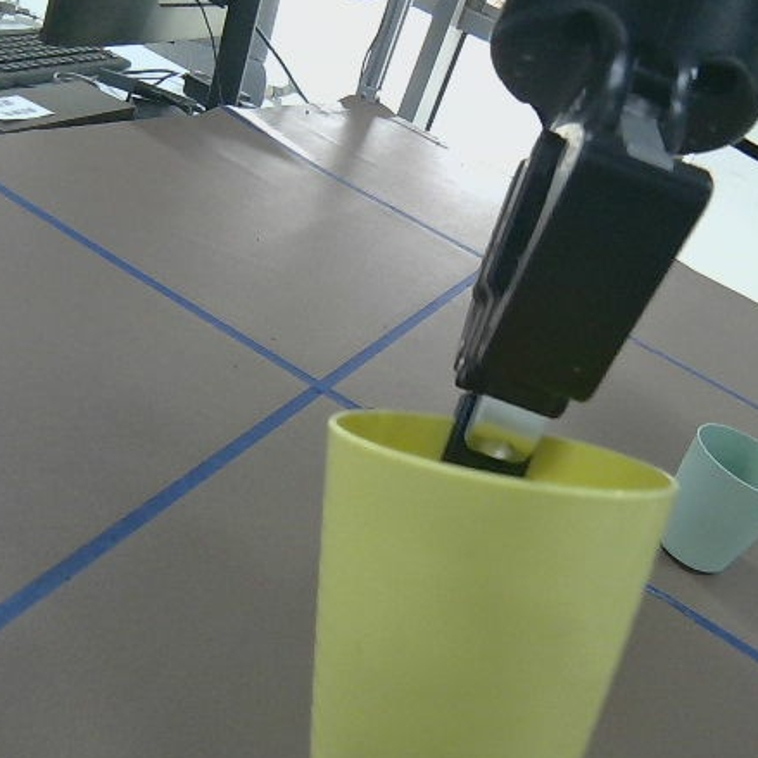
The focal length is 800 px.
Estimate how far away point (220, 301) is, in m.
0.629
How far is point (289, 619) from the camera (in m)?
0.400
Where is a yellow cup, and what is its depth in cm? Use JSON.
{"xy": [482, 591], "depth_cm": 15.0}
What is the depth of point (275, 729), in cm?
34.8
